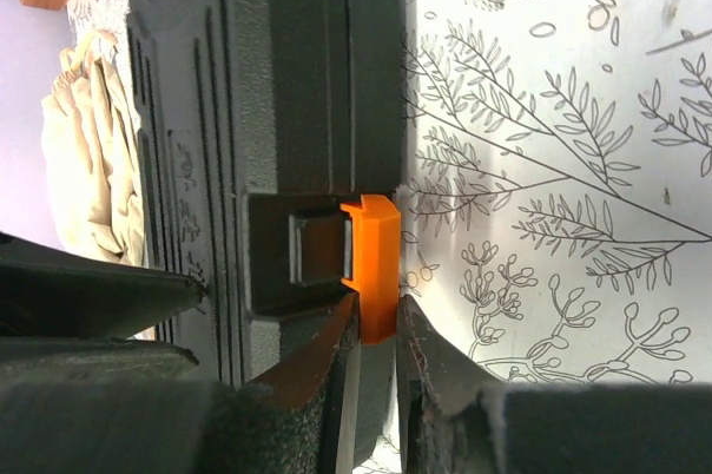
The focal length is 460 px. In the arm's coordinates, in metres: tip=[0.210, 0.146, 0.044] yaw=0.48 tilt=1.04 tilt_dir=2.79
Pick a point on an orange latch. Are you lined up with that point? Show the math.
Orange latch: at (375, 217)
Going straight down, the gripper lands at: (457, 283)
Gap right in the image: about 0.002 m
Gap up in the image: about 0.028 m
Image right, in the arm's axes = (cos(yaw), sin(yaw)) = (cos(0.48), sin(0.48)) = (0.887, 0.462)
Image up, in the arm's axes = (-sin(yaw), cos(yaw)) = (-0.462, 0.887)
Move = gap right * image right + gap up * image up = 0.002 * (0.887, 0.462) + 0.028 * (-0.462, 0.887) = (-0.011, 0.026) m
New position = tip + move = (0.210, 0.146) + (-0.011, 0.026) = (0.199, 0.172) m
Length of the move = sqrt((-0.011)^2 + 0.026^2) = 0.028 m
Lined up (within 0.02 m)? 0.028 >= 0.02, so no
